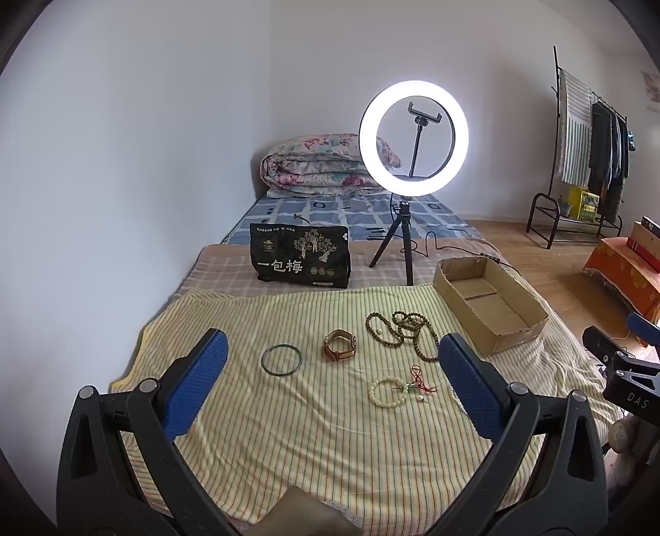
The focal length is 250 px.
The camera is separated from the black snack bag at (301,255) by 58 centimetres.
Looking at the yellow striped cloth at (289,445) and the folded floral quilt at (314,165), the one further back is the folded floral quilt.
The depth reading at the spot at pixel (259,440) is 28 centimetres.
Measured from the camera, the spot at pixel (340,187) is 133 centimetres away.
